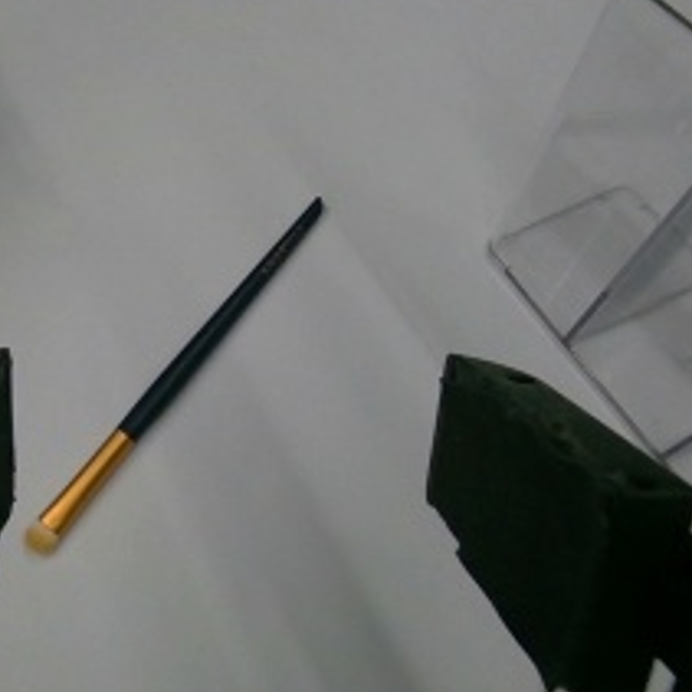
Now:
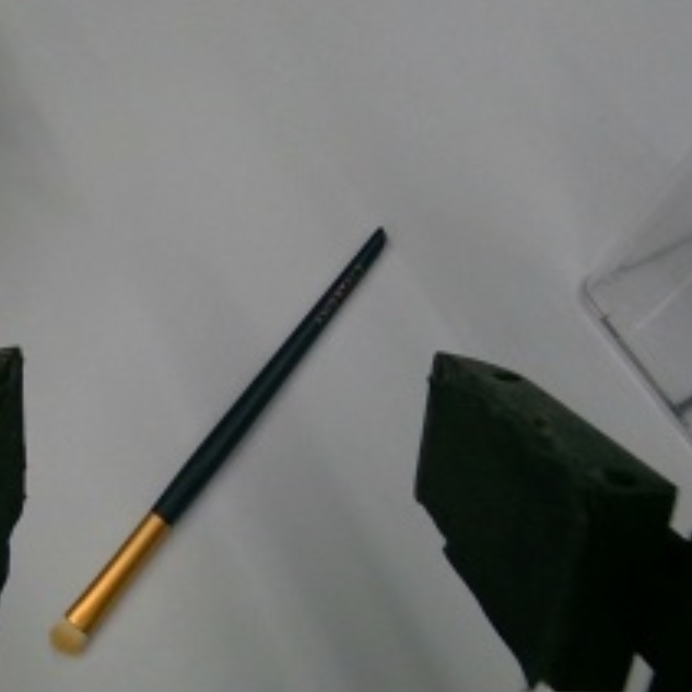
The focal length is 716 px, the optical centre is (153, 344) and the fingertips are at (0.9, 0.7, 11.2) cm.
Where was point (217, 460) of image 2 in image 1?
[172, 391]
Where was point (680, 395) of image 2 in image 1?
[566, 327]
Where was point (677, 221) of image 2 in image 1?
[563, 191]
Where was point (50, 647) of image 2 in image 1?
[24, 545]
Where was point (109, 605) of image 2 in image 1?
[79, 510]
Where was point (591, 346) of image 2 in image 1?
[498, 294]
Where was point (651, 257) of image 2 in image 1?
[543, 220]
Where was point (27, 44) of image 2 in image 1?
[7, 49]
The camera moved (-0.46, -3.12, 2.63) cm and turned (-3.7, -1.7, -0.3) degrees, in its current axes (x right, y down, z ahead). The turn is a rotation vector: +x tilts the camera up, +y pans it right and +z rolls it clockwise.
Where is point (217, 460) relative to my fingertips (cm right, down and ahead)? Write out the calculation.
Match in image 1: (172, 391)
Lens distortion: small
Without the rotation = (172, 391) rotated by (3.7, 1.7, 0.3) degrees = (193, 345)
Disparity in y = 345 - 460 = -115 px
Pixels from centre = 345 - 344 = 1 px
Depth = (focal length * move down - pixels from centre * move ahead) / disparity = (716 * (-3.12) - 1 * 2.63) / (-115) = (-2233.92 - 2.63) / (-115) = -2236.55 / (-115) = 19.4 cm
Right of the camera = (x - centre x) * depth / focal length = (217 - 153) * 19.4 / 716 = 1.7 cm
Down from the camera = (y - centre y) * depth / focal length = (460 - 344) * 19.4 / 716 = 3.1 cm
Offset = (right, down, depth) - fingertips = (1.7, 3.1, 19.4) - (0.9, 0.7, 11.2) = (0.8, 2.4, 8.2) cm
If I closed now, would that point be between the fingertips? no
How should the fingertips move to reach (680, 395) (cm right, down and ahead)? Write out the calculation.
Match in image 1: (566, 327)
Lens distortion: small
Without the rotation = (566, 327) rotated by (3.7, 1.7, 0.3) degrees = (597, 282)
Disparity in y = 282 - 395 = -113 px
Pixels from centre = 282 - 344 = -62 px
Depth = (focal length * move down - pixels from centre * move ahead) / disparity = (716 * (-3.12) - (-62) * 2.63) / (-113) = (-2233.92 - (-163.06)) / (-113) = -2070.86 / (-113) = 18.3 cm
Right of the camera = (x - centre x) * depth / focal length = (680 - 153) * 18.3 / 716 = 13.5 cm
Down from the camera = (y - centre y) * depth / focal length = (395 - 344) * 18.3 / 716 = 1.3 cm
Offset = (right, down, depth) - fingertips = (13.5, 1.3, 18.3) - (0.9, 0.7, 11.2) = (12.6, 0.6, 7.1) cm
If I closed now, would that point be between the fingertips? no
